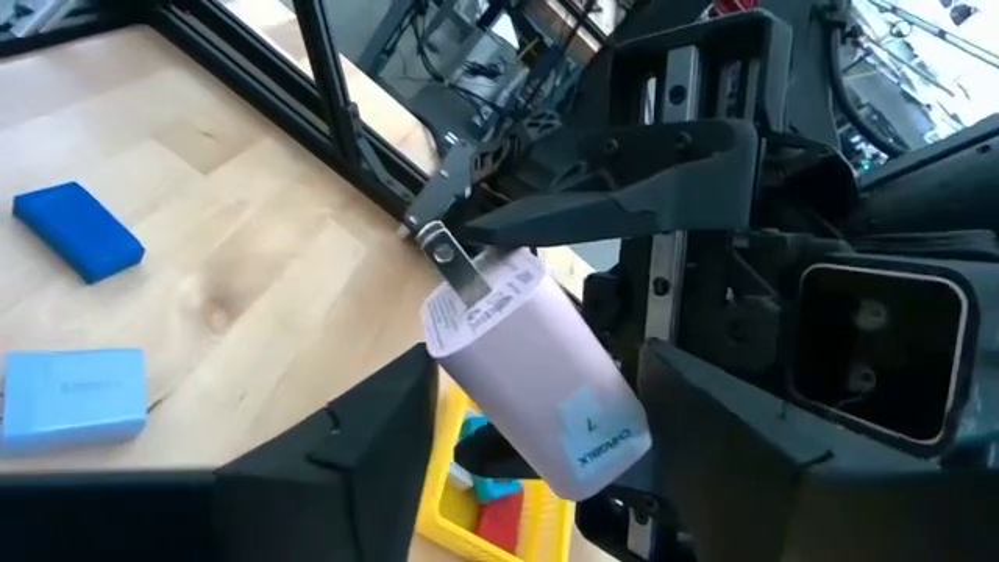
**Left or right: in which direction does the light blue block at (74, 391) need to move to be horizontally centred, with the camera kept still?**
Right.

**Left or right: which way does the pink plug-in charger travel to reach the light blue block at (74, 391) in this shot?**
Left.

**Which way does the light blue block at (74, 391) need to move relative to the camera to reach the pink plug-in charger, farther or closer?**
Closer.

**If the gripper fingers can only open to 0.07 m, is the pink plug-in charger too wide to fit between them?**
No.

